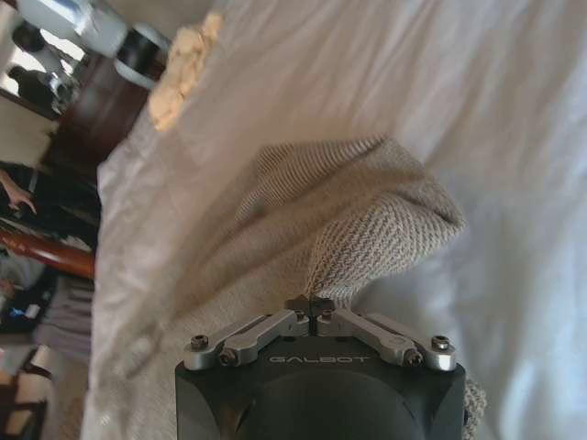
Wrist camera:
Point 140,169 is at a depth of 46 inches.
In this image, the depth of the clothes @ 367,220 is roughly 9 inches.
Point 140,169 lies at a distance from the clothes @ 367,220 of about 42 inches.
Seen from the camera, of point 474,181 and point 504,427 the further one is point 474,181.
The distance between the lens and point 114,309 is 31 inches.
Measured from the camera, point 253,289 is 13 inches away.
